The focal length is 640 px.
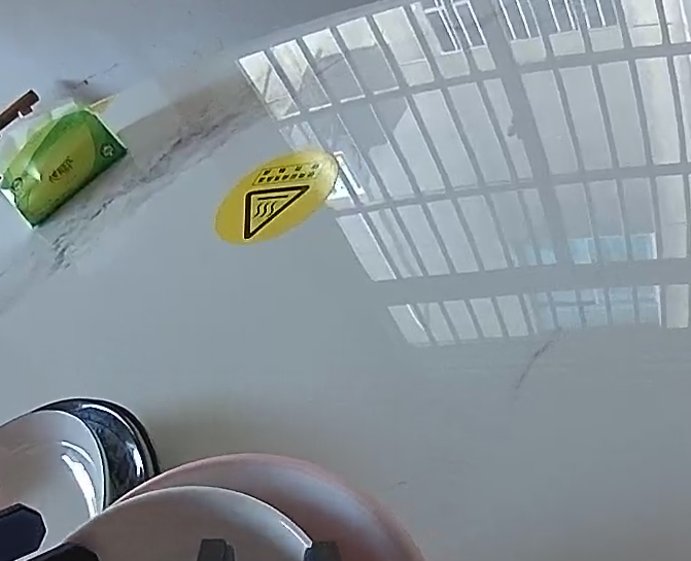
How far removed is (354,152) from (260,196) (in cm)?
7.4

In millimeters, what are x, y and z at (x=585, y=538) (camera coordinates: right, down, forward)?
(88, 87, 201)

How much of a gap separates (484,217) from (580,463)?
153mm

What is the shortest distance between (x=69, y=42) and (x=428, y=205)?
4.476 feet

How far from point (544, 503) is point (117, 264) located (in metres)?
0.378

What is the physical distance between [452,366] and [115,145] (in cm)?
48.9

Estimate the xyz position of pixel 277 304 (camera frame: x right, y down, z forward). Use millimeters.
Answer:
(-39, 13, 361)

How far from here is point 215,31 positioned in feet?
4.307

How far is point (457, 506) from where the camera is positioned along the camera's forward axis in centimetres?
23.1

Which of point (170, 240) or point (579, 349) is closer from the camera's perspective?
point (579, 349)

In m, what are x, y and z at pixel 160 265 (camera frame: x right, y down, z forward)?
(-0.134, -0.013, 0.449)

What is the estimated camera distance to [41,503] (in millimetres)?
304

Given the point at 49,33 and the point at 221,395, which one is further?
the point at 49,33

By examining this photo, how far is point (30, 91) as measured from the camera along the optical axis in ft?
4.891

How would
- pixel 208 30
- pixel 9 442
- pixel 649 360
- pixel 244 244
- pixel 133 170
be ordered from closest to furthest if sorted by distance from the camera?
pixel 649 360
pixel 9 442
pixel 244 244
pixel 133 170
pixel 208 30

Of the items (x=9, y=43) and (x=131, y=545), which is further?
(x=9, y=43)

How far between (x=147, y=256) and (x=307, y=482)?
34.1cm

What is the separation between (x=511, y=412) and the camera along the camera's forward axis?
251mm

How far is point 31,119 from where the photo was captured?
619 millimetres

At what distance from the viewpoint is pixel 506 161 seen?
14.30 inches

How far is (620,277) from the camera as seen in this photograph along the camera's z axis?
0.897 ft

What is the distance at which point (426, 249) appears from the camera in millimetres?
339

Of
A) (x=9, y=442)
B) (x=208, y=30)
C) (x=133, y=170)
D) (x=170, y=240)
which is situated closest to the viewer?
(x=9, y=442)
